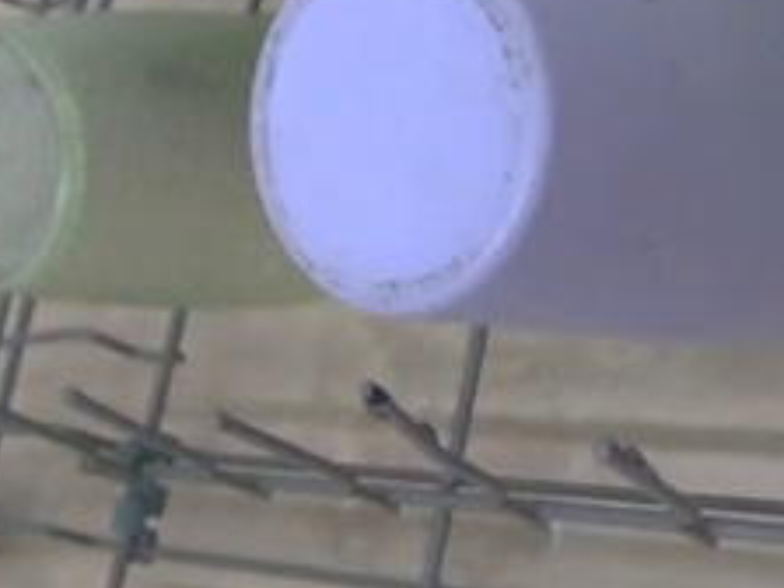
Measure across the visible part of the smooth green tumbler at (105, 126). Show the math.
True size ~ 6.4 cm
Endpoints: (105, 15), (105, 302)
Size in pixels = 302 - 15 = 287 px
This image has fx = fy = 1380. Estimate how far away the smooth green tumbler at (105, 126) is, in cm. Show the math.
Distance from the camera = focal length * true size / size in pixels = 1380 * 6.4 / 287 = 30.8 cm
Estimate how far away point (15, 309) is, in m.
0.506
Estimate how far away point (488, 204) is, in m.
0.211
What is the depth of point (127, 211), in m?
0.299
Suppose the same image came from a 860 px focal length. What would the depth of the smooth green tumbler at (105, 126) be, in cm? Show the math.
Distance from the camera = focal length * true size / size in pixels = 860 * 6.4 / 287 = 19.2 cm
